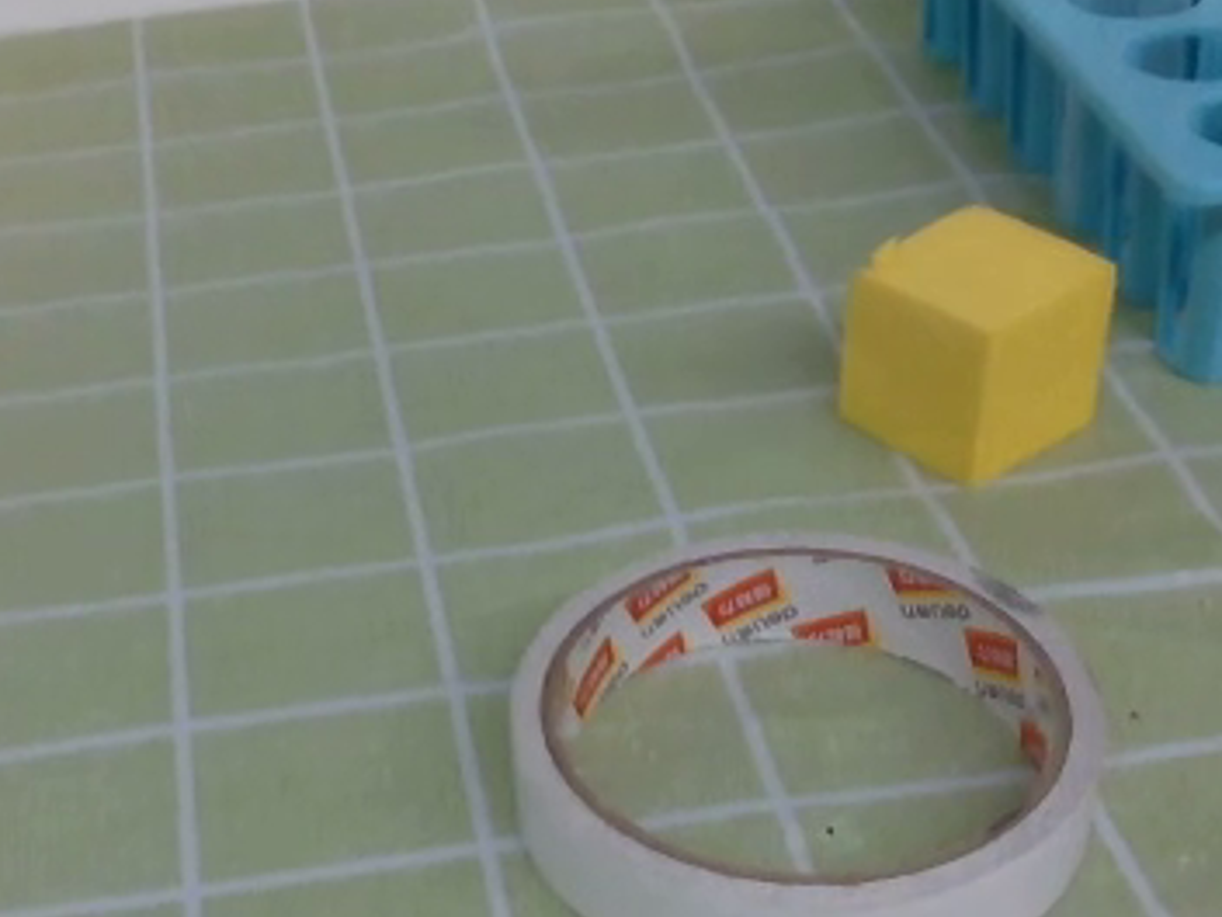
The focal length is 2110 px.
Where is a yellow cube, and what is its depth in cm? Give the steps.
Location: (980, 338)
Edge pixels: (948, 479), (998, 212)
Span in the image = √((998 − 948)² + (479 − 212)²) = 272 px
Real span ≈ 5.3 cm
Distance = focal length × real span / span in the image = 2110 × 5.3 / 272 = 41.1 cm
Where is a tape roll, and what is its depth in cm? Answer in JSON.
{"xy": [807, 765], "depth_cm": 35.3}
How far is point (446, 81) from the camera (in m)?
0.576
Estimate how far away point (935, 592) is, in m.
0.362
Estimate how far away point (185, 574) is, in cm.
40.9
